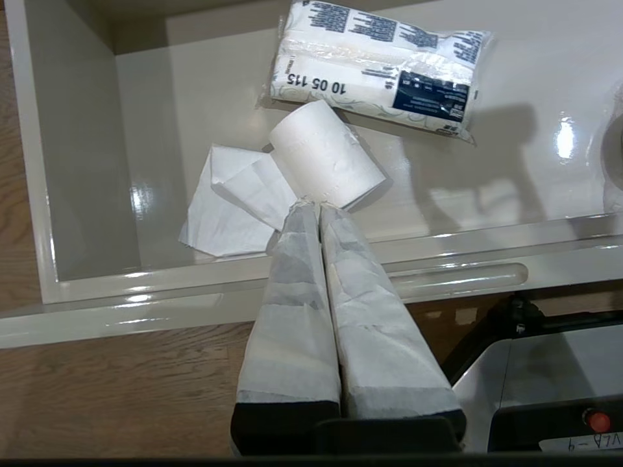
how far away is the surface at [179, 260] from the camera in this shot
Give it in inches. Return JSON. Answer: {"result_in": 17.3}
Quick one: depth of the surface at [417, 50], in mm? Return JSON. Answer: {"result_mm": 402}
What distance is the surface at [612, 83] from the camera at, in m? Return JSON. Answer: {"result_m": 0.445}
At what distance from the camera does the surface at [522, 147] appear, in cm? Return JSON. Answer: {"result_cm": 44.6}
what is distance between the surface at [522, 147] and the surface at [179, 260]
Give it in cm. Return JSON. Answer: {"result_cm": 37.5}
